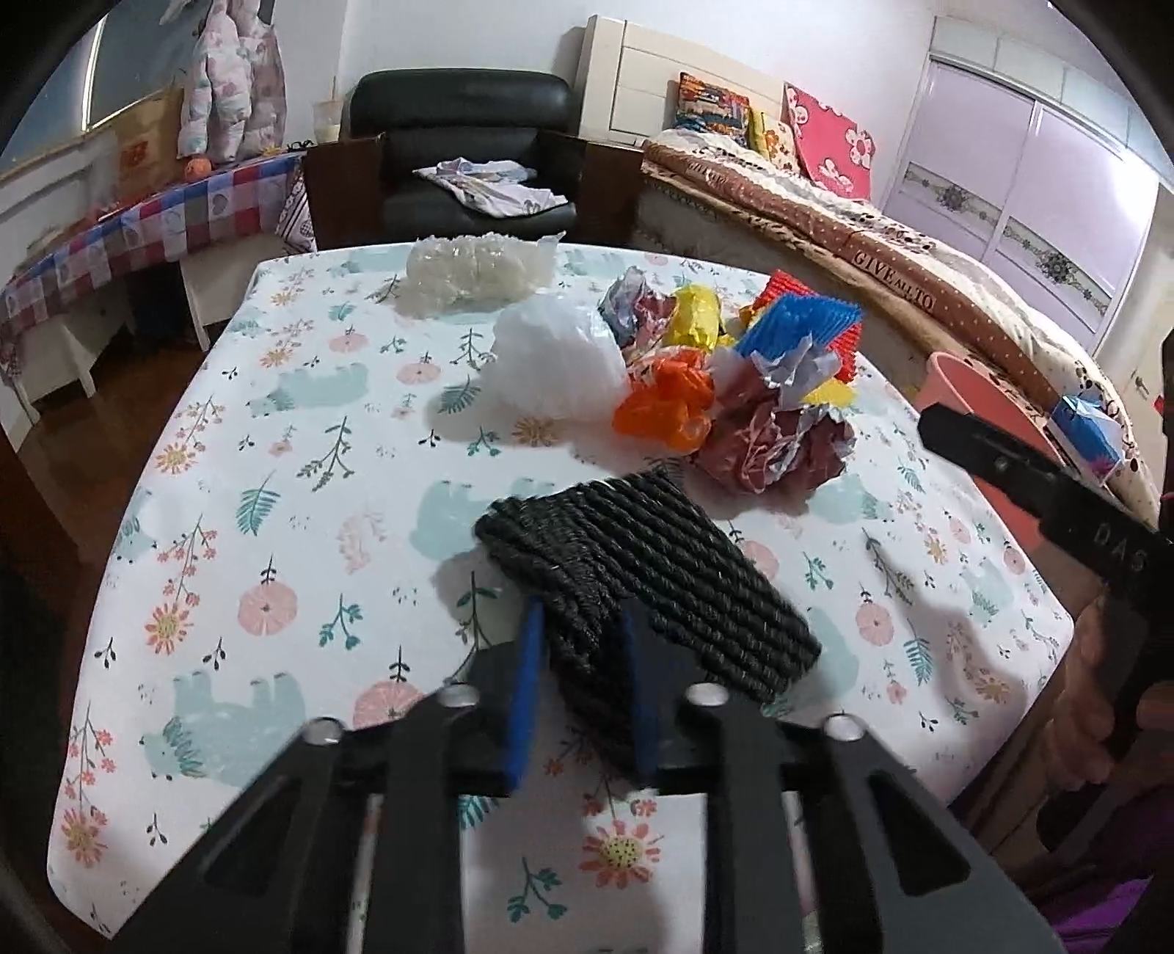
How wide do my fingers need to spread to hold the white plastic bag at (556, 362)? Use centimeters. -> 5.8
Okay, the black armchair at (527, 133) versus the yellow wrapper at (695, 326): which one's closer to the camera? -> yellow wrapper
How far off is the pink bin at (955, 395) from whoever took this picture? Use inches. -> 10.7
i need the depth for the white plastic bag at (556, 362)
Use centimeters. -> 17.8
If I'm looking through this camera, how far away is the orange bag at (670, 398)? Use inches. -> 7.2
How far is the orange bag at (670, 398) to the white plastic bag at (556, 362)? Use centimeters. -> 4.9
